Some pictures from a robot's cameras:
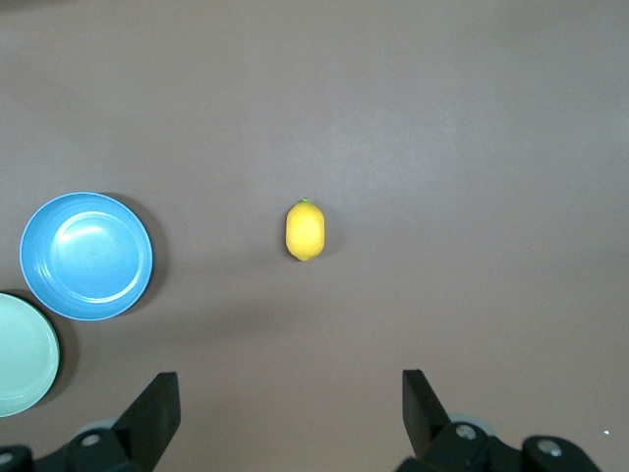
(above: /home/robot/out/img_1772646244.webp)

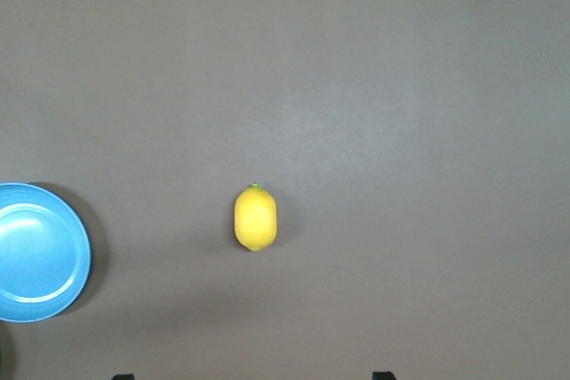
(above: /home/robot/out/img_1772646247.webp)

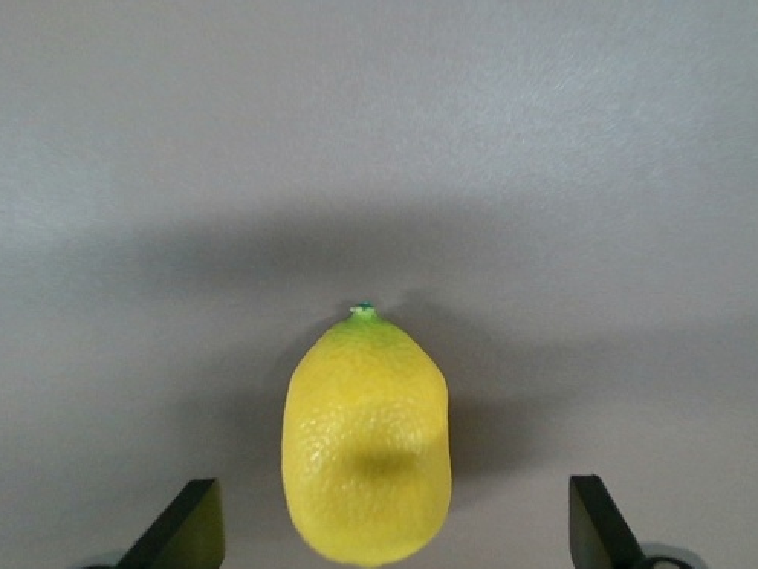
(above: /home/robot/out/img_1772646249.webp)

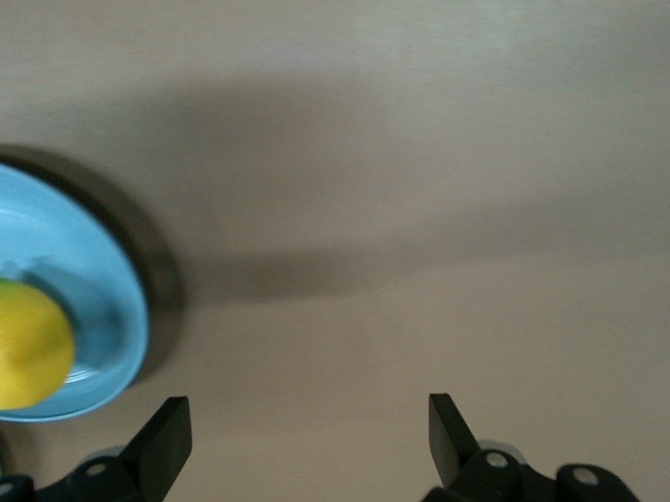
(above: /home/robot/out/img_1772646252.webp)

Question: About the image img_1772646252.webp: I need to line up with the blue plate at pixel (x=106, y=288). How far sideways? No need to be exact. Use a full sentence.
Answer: Measured sideways from the fingers, the position of the blue plate at pixel (x=106, y=288) is 15 centimetres left.

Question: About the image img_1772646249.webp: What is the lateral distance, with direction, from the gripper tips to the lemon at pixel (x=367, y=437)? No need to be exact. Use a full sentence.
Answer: The sideways correction needed to align the end effector with the lemon at pixel (x=367, y=437) is 1 centimetre left.

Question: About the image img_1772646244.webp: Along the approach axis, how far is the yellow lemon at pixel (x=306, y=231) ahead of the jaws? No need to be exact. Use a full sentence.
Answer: The approach-axis offset between the TCP and the yellow lemon at pixel (x=306, y=231) is 39 centimetres.

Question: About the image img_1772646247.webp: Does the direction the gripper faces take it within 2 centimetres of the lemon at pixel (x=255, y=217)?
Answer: No.

